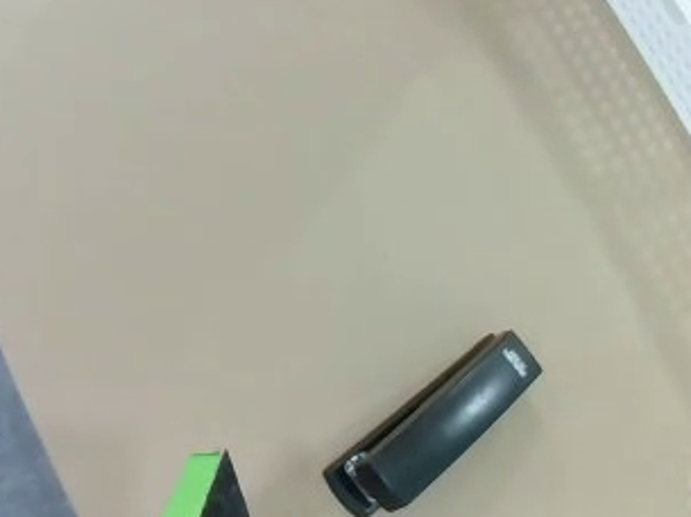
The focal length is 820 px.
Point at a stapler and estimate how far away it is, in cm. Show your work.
Location: (436, 427)
Edge pixels: (344, 505), (530, 352)
Span in the image = sqrt((530 - 344)**2 + (505 - 352)**2) = 241 px
Physical span ~ 12.1 cm
Distance = focal length * physical span / span in the image = 820 * 12.1 / 241 = 41.2 cm
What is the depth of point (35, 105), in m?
0.421
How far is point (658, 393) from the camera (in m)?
0.466
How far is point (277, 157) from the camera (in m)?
0.448
